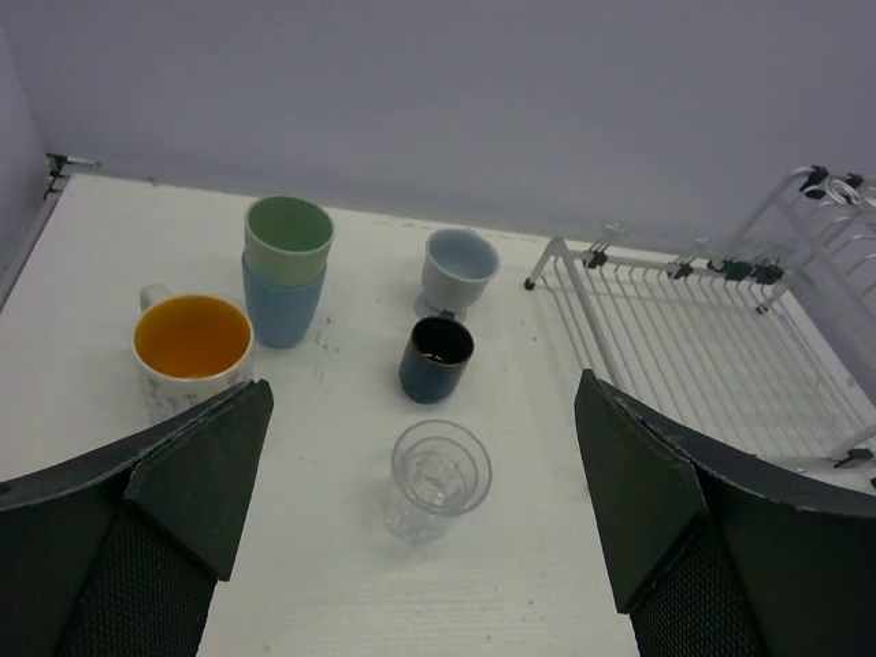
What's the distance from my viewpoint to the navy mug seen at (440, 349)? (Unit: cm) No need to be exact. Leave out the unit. 56
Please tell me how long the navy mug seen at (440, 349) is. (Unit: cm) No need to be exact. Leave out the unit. 9
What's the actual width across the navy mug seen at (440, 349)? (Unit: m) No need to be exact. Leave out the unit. 0.06
